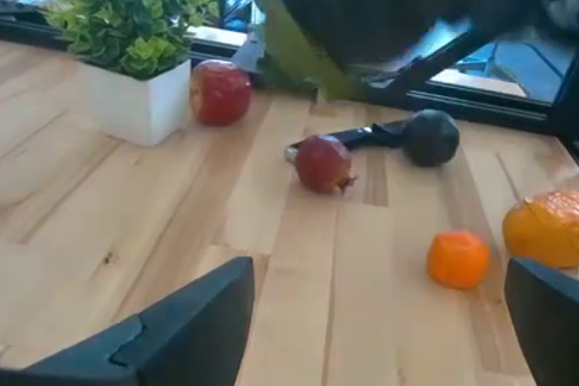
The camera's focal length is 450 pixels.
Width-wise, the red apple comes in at 6 centimetres.
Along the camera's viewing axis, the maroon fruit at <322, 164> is 39 centimetres out.
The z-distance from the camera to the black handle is 47 centimetres.
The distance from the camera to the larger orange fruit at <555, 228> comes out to 33 centimetres.
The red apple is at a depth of 43 centimetres.
